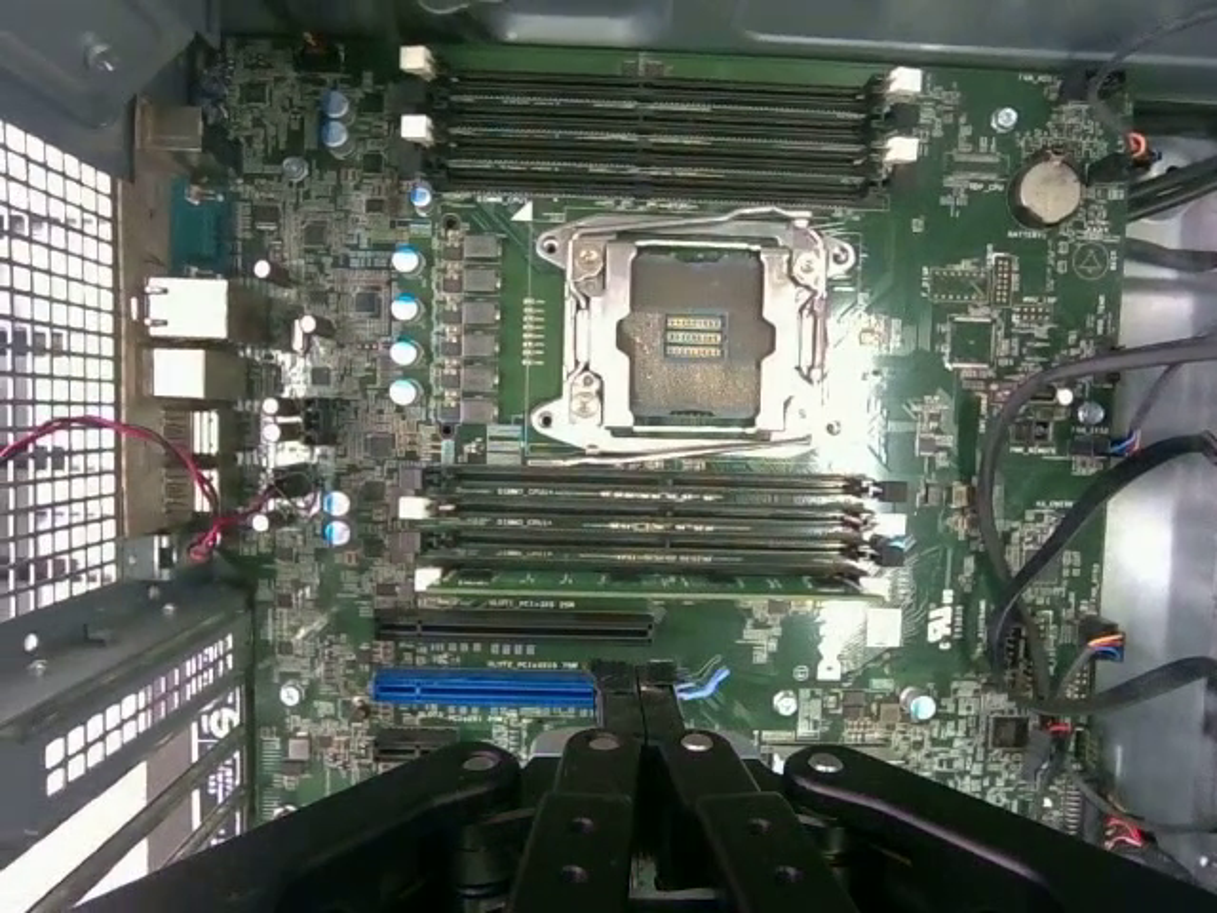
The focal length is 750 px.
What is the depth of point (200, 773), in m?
0.216
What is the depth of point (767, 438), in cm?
24.4
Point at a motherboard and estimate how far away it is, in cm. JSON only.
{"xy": [951, 381], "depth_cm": 24.7}
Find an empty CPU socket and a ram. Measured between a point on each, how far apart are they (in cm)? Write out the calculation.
Empty CPU socket: pixel (695, 333), depth ≈ 24.1 cm
Ram: pixel (647, 577), depth ≈ 24.8 cm
Offset in the image plane ≈ 8.1 cm
Depth offset = 24.8 − 24.1 = 0.7 cm
Straight-line distance = √(offset in the image plane² + depth offset²) = √(8.1² + 0.7²) = 8.1 cm
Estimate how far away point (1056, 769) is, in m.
0.253
